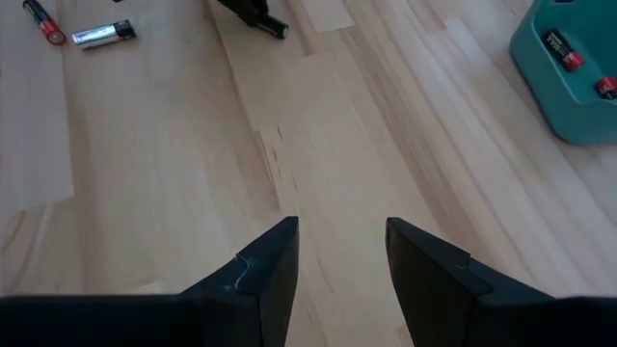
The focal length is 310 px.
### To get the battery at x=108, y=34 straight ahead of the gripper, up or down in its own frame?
up

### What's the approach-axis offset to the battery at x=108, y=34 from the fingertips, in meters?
approximately 0.209m

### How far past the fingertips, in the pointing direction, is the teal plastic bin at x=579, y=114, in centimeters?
approximately 16.3cm

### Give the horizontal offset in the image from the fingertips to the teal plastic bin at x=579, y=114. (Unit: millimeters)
211mm right

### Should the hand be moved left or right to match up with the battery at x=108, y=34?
left

